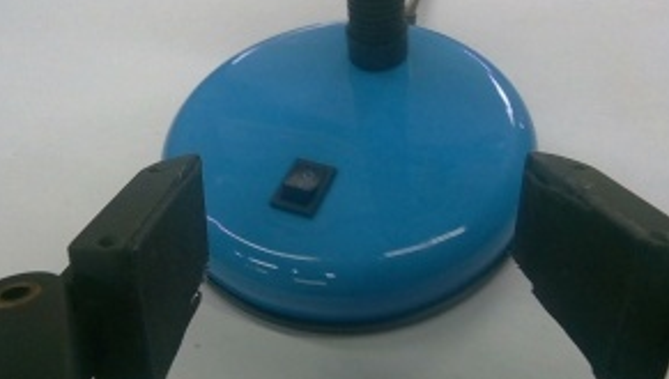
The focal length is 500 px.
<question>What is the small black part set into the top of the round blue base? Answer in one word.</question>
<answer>Switch</answer>
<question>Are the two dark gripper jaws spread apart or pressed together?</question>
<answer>Spread apart</answer>
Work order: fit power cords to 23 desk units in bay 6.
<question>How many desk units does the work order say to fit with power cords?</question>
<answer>The work order says to fit power cords to 23 desk units.</answer>
<question>Not the pixel distance, the real one: how far is the spot at pixel [226, 1] from the black rocker switch at [302, 187]? Tell me briefly.</question>
<answer>~6.9 inches</answer>
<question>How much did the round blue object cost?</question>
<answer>I can't tell its price from the photo.</answer>
<question>Range to the spot at pixel [391, 56]? Tell me briefly.</question>
<answer>About 7.7 inches from the camera.</answer>
